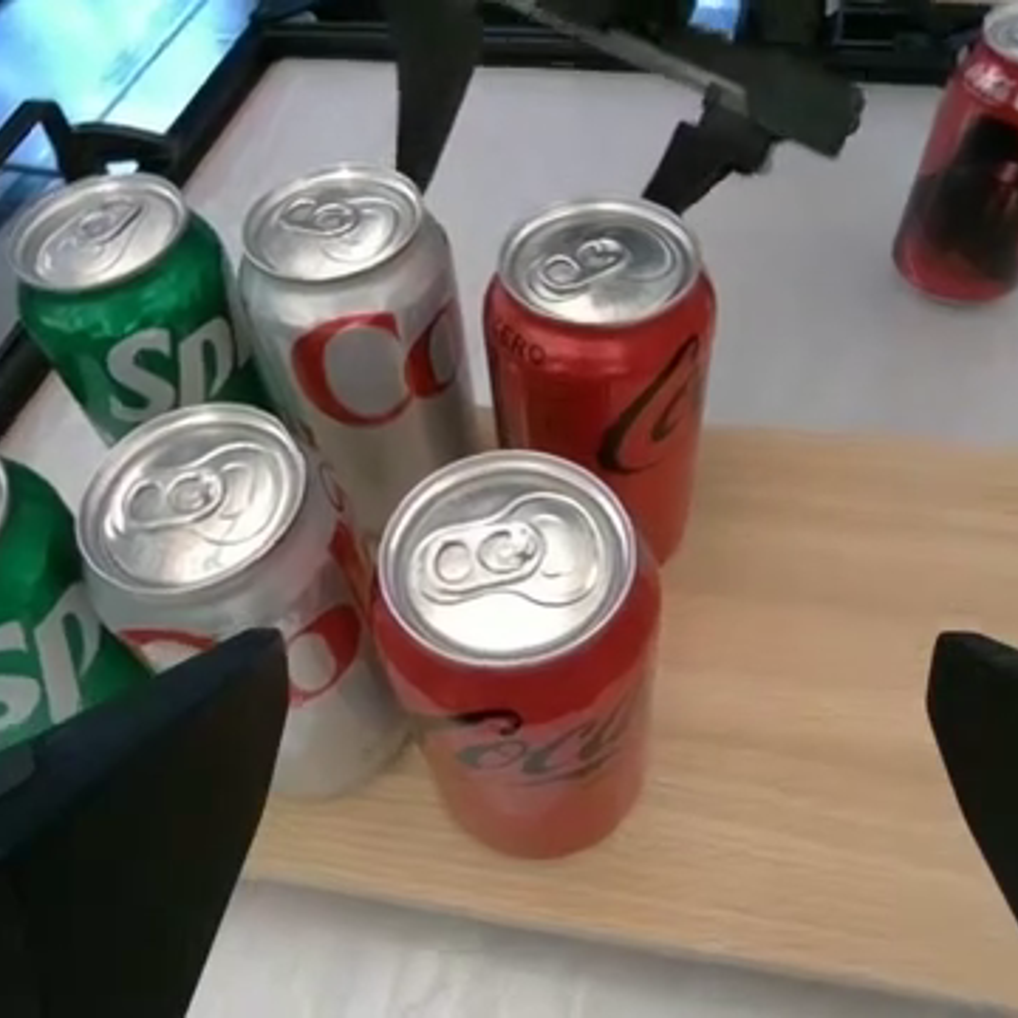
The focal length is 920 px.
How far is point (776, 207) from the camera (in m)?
0.508
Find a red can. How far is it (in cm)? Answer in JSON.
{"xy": [600, 306], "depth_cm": 23.6}
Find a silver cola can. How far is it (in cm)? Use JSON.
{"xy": [221, 555], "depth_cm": 20.0}
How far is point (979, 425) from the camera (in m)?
0.407
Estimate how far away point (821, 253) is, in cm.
48.4
